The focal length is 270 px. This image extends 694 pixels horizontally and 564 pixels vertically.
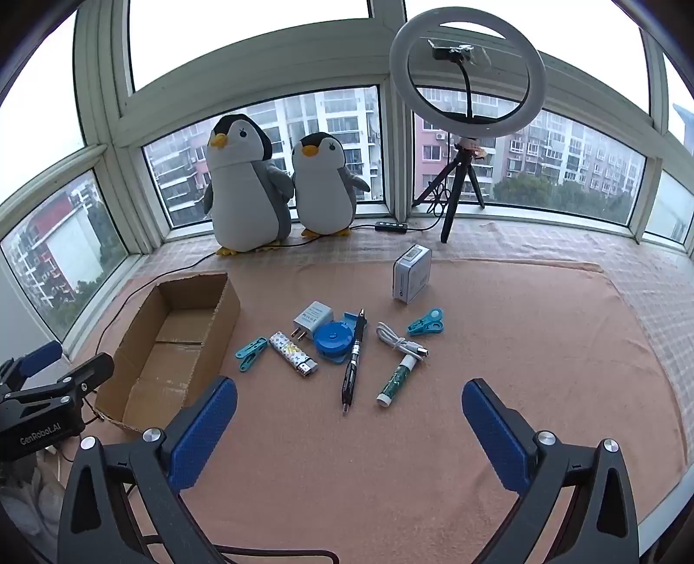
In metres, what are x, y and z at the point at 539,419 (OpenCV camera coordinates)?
(0.227, 0.141, 0.236)

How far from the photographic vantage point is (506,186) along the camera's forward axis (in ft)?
1.852

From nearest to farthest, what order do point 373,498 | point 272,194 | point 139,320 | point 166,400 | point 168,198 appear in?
point 373,498 < point 166,400 < point 139,320 < point 272,194 < point 168,198

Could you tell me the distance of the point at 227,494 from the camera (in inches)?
8.32

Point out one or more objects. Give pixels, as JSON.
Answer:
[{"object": "ring light", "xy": [468, 69]}]

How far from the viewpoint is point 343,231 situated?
1.826 ft

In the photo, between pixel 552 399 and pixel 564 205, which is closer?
pixel 552 399

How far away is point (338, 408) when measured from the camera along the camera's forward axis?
0.286 meters

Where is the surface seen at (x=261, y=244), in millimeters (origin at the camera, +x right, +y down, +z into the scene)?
(-183, -120, 539)

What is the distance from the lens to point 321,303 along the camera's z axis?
41.3 cm

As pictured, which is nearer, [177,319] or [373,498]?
[373,498]

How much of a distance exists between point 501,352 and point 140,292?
2.384 feet

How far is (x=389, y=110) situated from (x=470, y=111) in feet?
0.526

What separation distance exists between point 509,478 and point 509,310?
14.42 inches

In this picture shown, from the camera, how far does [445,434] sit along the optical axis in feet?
0.816

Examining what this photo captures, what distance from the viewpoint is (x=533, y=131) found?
447 millimetres

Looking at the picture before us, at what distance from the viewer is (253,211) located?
0.491 metres

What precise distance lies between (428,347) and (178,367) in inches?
14.15
